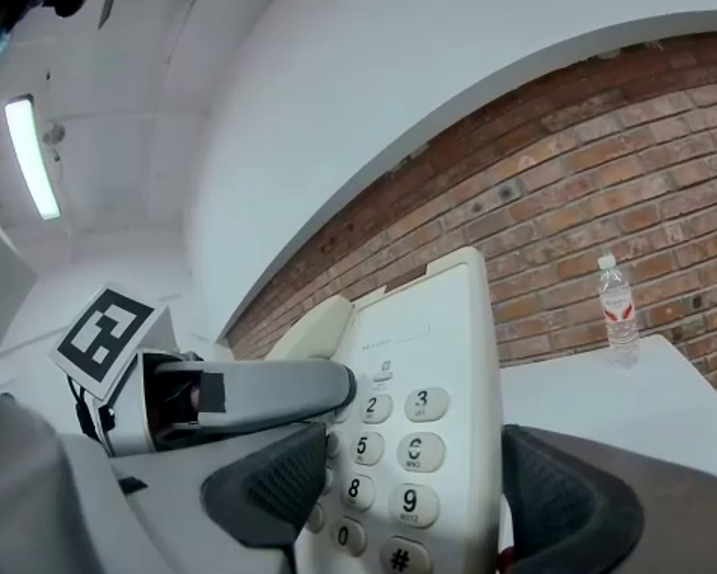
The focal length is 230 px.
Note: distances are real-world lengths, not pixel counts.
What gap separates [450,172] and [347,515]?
72.2 cm

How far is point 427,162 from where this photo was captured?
63.3 cm

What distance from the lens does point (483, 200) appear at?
0.54 m

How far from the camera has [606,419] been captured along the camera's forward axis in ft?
0.64

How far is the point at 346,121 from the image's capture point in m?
0.65

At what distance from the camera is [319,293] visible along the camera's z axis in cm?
110.8

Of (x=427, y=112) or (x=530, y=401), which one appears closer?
(x=530, y=401)

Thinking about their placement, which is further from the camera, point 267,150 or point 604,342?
point 267,150

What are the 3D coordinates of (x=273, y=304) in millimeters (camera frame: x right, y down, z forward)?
(-550, 105, 1487)

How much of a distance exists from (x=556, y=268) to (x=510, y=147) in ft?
1.10

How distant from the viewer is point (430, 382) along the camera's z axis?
8.0 cm

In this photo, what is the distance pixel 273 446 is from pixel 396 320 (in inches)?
2.96

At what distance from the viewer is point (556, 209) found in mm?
414

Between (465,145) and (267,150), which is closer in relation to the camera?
(465,145)

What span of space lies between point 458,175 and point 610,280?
1.536 ft

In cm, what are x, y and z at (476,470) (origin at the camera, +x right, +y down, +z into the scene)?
(3.3, 5.4, 4.9)

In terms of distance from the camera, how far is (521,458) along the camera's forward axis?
0.161 feet

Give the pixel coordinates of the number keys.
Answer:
(406, 452)
